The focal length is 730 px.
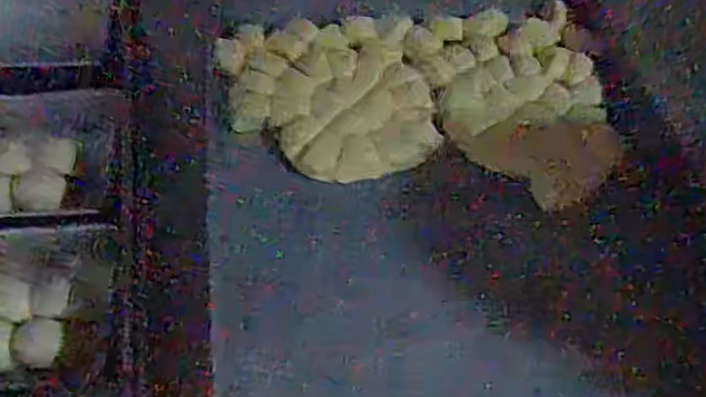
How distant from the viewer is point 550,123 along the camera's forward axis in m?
0.679

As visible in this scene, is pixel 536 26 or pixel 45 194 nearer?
pixel 45 194

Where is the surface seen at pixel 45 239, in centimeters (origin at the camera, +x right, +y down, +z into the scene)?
(-22.4, 3.0, 53.1)

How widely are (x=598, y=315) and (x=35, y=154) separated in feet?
1.500

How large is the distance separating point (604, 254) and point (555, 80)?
0.201m

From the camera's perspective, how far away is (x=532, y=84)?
0.704 m

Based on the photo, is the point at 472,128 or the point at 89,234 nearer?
the point at 89,234

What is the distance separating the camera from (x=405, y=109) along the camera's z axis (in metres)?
0.691

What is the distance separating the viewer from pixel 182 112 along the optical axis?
649mm

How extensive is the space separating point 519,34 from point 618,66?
102 mm

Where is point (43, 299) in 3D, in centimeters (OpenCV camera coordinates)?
(-21.7, 7.1, 51.2)

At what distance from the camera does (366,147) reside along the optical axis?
668 mm

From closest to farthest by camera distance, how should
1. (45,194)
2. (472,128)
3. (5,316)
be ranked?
(5,316)
(45,194)
(472,128)

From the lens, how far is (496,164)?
0.659 metres

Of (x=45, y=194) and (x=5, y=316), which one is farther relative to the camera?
(x=45, y=194)

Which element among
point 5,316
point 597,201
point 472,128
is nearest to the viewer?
point 5,316

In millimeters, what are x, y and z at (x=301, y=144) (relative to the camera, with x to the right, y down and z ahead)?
(-47, -49, 661)

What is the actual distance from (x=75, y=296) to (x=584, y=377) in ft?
1.226

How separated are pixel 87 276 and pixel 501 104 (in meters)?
0.400

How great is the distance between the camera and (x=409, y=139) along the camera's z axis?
26.61 inches

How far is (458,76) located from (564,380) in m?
0.310

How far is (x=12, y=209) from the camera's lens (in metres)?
0.544

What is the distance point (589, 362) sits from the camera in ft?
1.777
